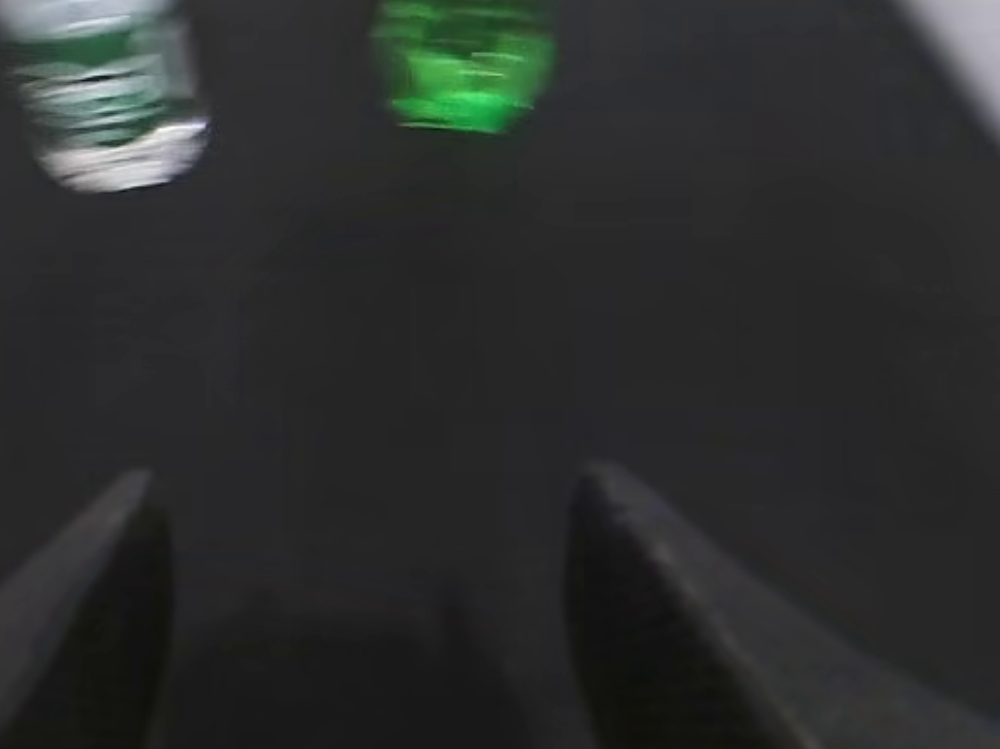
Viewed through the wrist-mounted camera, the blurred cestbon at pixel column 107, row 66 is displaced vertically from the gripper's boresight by 23 millimetres up.
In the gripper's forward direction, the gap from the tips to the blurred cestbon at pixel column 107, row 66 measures 247 millimetres.
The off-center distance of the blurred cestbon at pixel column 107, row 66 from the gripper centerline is 88 millimetres to the left.
